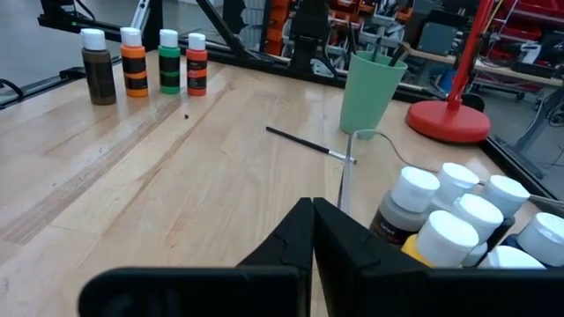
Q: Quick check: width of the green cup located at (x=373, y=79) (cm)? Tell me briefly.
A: Measured across, the green cup located at (x=373, y=79) comes to 7.2 centimetres.
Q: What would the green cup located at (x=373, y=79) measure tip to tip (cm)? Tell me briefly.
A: The maximum extent of the green cup located at (x=373, y=79) is roughly 12.1 centimetres.
